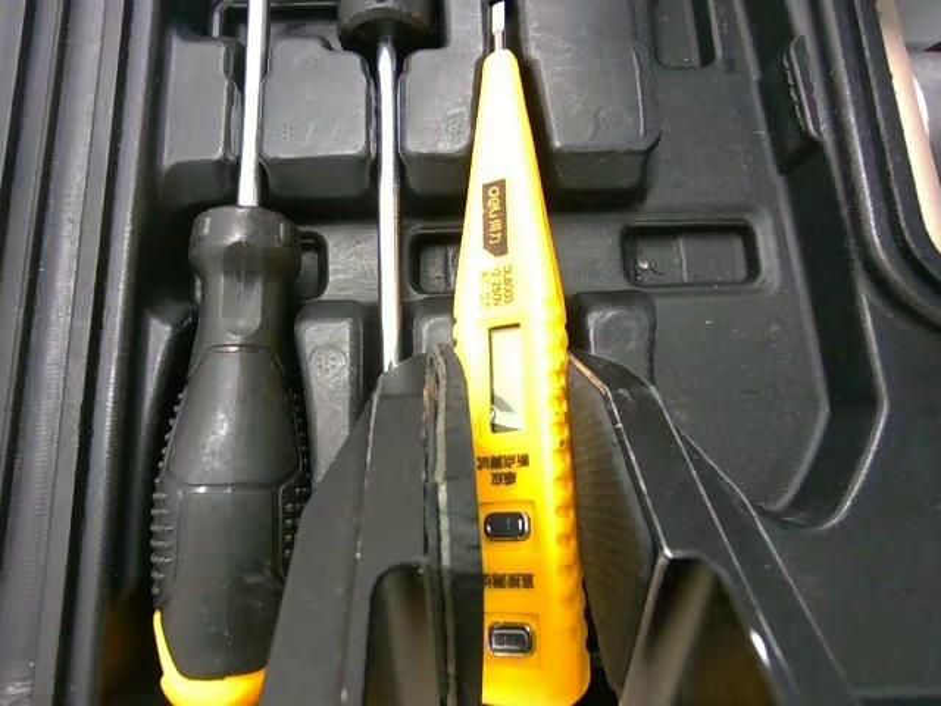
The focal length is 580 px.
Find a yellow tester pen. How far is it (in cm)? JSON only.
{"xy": [510, 339], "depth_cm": 9.3}
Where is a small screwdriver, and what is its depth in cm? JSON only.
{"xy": [233, 481], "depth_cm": 8.6}
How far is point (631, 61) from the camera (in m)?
0.111
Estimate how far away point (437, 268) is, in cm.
11.6
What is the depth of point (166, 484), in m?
0.088
